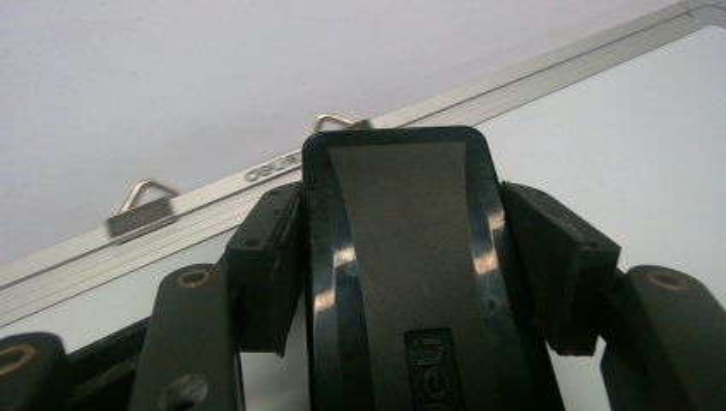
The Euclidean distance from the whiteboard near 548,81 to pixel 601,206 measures 56 mm.
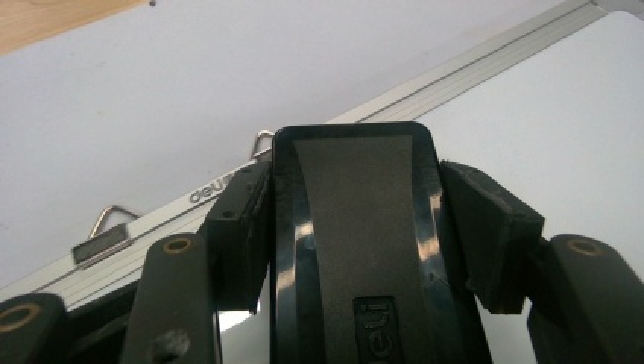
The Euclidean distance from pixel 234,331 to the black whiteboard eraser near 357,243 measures 50 mm.
